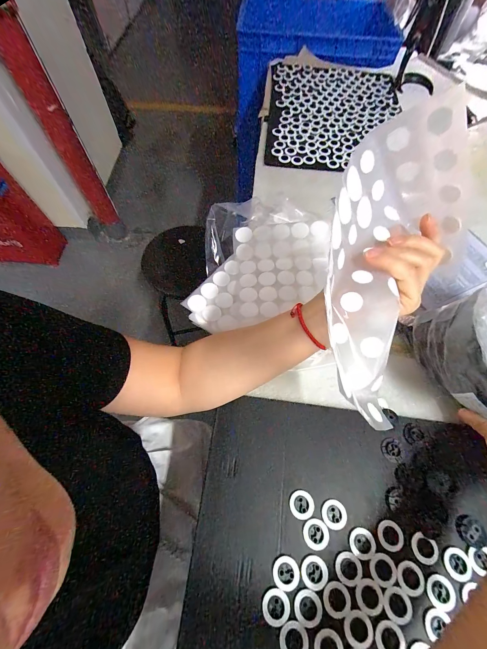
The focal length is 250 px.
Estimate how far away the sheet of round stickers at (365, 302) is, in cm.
23.1
